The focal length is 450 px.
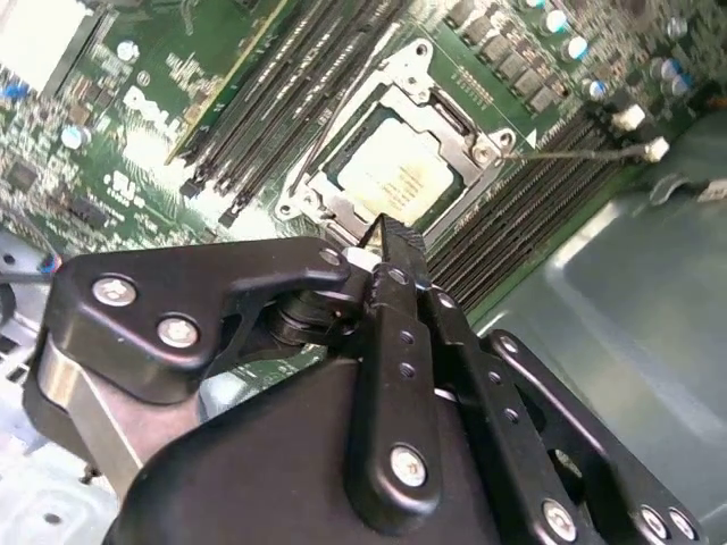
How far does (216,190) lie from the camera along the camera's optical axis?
206mm

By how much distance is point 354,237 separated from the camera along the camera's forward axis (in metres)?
0.224

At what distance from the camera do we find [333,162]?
20.9 cm

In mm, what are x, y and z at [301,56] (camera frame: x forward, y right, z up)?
(192, -26, 92)

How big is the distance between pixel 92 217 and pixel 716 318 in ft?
0.872

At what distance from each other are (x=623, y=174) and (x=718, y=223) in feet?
0.182

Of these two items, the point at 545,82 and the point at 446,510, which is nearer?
the point at 446,510

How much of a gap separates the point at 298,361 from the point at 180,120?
0.461 feet

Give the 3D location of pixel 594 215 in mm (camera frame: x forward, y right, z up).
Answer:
(233, 121, 28)

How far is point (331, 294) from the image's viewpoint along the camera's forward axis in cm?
11.7

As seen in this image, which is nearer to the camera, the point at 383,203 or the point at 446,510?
the point at 446,510

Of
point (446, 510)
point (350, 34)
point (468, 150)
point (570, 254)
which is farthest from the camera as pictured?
point (570, 254)

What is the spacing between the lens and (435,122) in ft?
0.664

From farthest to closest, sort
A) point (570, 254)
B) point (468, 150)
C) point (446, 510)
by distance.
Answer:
point (570, 254) > point (468, 150) > point (446, 510)

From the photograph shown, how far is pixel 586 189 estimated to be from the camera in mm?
224

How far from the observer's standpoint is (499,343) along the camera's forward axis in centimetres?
12.1

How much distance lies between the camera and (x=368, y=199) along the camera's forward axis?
21.4cm

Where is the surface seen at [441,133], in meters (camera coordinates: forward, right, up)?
(0.204, 0.036, 0.062)

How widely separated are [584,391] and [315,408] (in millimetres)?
138

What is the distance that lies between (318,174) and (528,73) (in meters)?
0.103

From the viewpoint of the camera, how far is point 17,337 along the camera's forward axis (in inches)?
9.92
